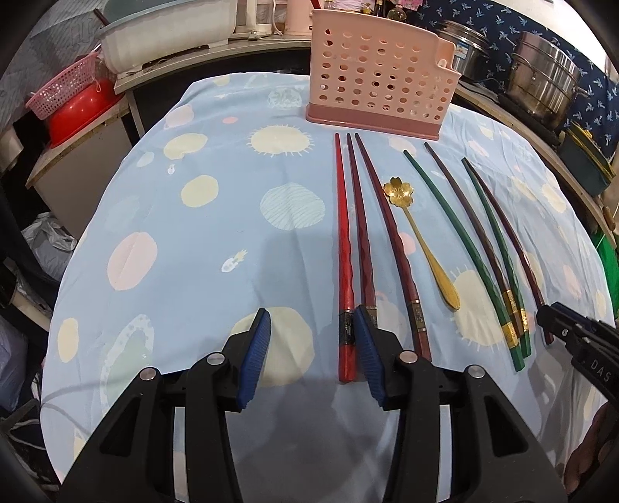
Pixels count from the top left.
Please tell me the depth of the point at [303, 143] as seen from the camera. about 23 centimetres
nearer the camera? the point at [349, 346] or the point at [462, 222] the point at [349, 346]
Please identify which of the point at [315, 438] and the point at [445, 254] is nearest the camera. the point at [315, 438]
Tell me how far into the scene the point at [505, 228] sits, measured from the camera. about 18 centimetres
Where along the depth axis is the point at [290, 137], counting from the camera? about 23 centimetres
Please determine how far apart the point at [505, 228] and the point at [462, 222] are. about 7 centimetres
